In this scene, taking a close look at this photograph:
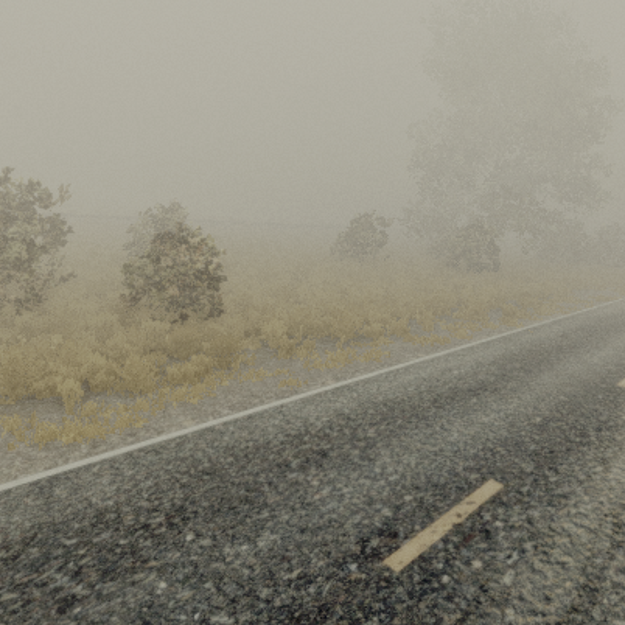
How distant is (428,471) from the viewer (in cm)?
612

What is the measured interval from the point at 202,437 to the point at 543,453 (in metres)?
4.51

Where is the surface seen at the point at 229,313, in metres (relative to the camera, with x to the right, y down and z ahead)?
(-2.16, -0.07, 14.05)

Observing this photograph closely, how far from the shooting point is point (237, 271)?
2151 cm

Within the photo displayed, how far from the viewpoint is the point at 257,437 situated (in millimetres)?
7013

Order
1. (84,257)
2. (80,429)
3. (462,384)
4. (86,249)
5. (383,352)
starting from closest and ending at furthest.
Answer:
(80,429) → (462,384) → (383,352) → (84,257) → (86,249)

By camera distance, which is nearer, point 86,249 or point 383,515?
point 383,515

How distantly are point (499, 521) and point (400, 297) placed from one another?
12.7m

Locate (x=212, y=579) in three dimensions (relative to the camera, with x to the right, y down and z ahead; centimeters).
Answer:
(-76, 210, 448)

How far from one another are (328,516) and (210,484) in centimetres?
140

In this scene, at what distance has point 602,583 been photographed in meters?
4.40

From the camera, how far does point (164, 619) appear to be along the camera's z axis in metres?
4.10

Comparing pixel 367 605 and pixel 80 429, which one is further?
pixel 80 429

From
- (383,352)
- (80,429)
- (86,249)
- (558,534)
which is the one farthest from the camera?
(86,249)

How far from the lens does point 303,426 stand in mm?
7350

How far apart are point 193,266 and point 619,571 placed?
10.8 meters

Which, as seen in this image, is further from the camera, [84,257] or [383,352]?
[84,257]

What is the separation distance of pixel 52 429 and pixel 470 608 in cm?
558

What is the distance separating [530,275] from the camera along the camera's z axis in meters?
26.5

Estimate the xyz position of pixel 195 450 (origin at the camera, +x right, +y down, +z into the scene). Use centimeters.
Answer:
(-139, 164, 669)

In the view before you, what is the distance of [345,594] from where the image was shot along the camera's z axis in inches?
169

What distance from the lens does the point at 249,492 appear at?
5.72 meters
